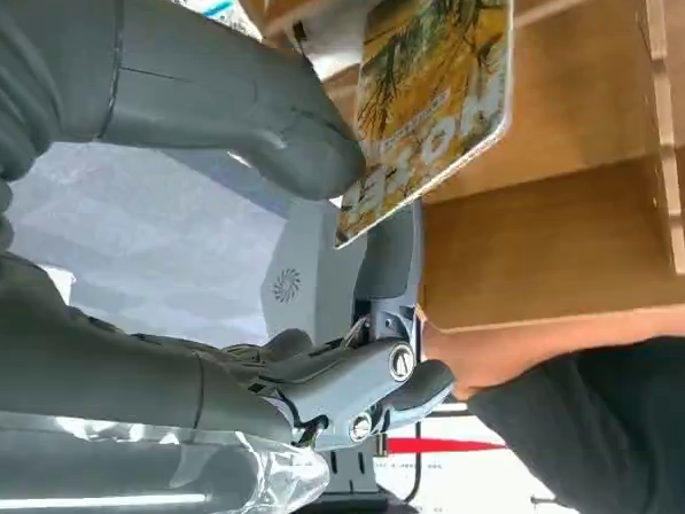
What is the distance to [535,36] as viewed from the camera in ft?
0.517

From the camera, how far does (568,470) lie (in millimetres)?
530

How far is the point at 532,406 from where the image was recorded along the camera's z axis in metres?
0.551

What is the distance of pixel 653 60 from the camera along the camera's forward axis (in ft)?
0.378

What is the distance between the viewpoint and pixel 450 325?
0.641 feet

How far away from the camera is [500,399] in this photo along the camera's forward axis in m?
0.570

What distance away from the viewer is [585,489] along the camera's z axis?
0.523m

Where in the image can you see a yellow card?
(429, 90)

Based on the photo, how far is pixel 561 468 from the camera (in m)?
0.534
